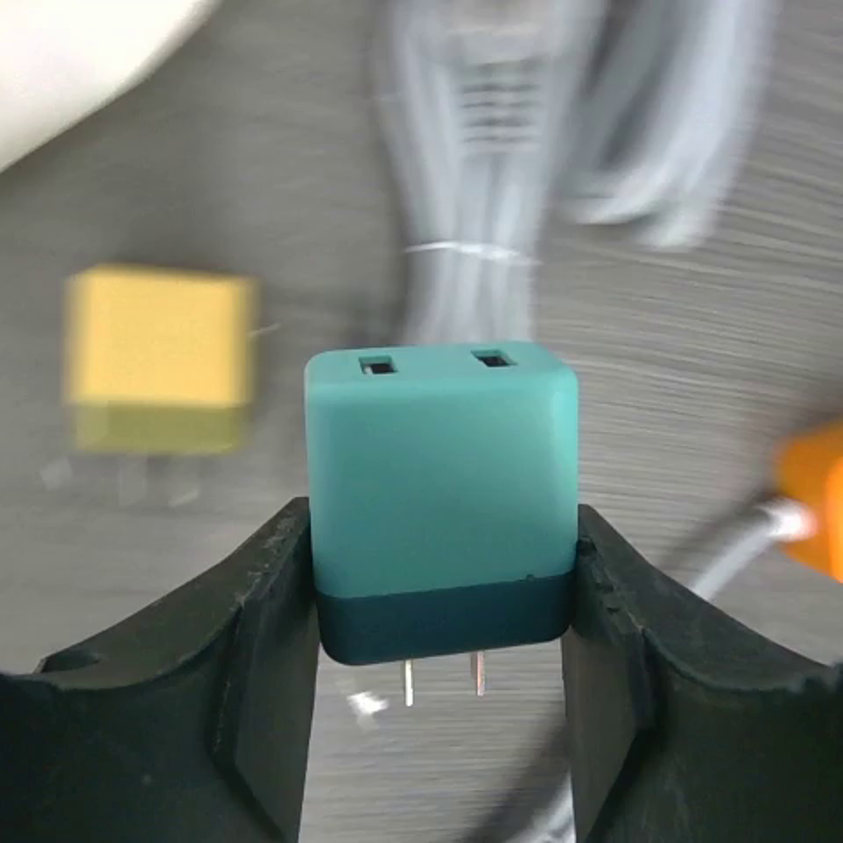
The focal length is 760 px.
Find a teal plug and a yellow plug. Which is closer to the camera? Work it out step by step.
Teal plug: at (441, 422), depth ≈ 10.9 cm
Yellow plug: at (157, 332), depth ≈ 18.6 cm
Depths: 10.9 < 18.6
Closer to the camera: teal plug
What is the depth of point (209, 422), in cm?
19.3
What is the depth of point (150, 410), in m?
0.188
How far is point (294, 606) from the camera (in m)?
0.112
